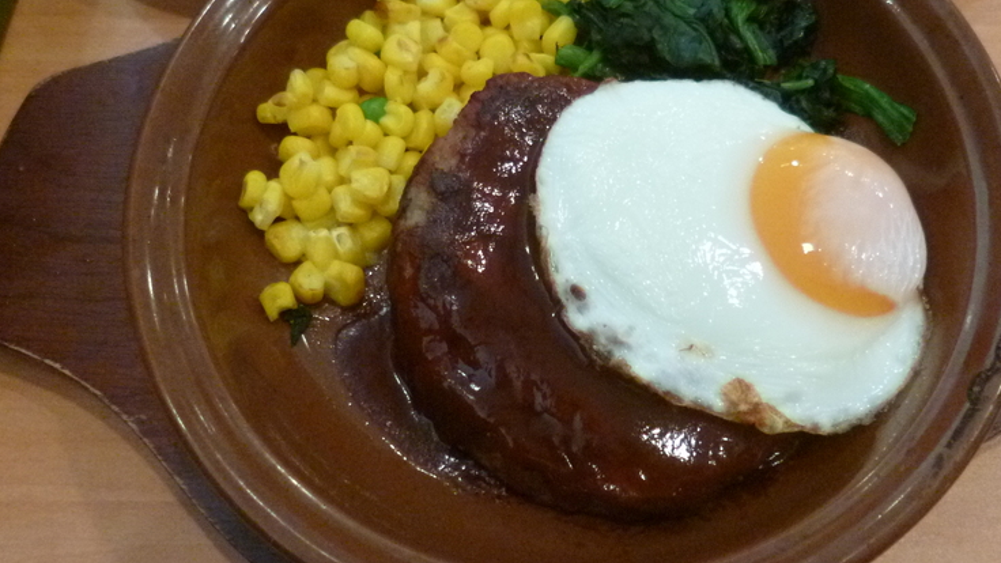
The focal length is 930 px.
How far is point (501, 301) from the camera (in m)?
0.234
